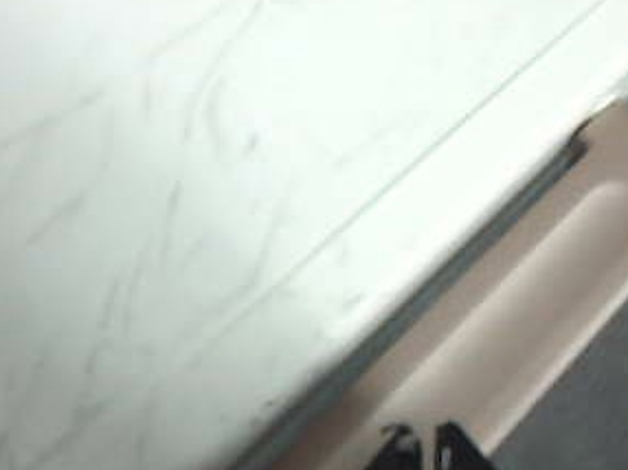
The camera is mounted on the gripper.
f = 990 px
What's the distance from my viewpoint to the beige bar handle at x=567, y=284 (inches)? 6.7 in
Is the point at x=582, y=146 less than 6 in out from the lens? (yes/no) no
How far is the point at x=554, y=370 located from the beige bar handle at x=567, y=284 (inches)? 0.6 in
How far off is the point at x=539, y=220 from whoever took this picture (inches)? 6.9 in
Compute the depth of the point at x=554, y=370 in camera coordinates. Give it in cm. 16.4 cm
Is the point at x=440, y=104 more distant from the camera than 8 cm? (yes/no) yes
